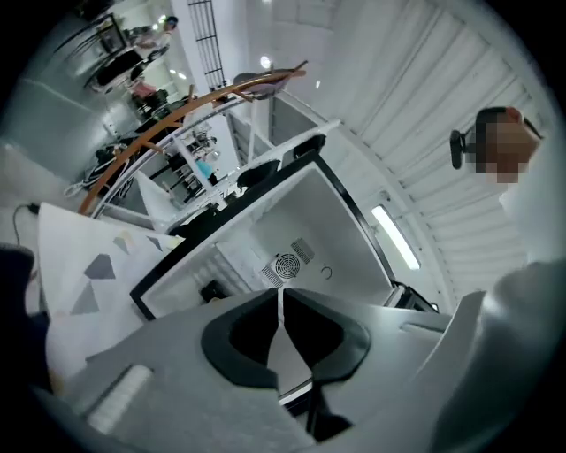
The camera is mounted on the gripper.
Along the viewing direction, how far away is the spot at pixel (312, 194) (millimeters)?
Its depth is about 307 mm.
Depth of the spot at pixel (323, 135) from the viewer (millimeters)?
I'd estimate 792 mm.
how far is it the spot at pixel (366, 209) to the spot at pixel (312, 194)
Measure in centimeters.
Just about 255.7 cm.
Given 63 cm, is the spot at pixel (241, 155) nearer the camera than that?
Nope.
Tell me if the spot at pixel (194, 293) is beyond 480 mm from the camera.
Nope.
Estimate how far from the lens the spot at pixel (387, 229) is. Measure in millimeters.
Maybe 1690 mm.
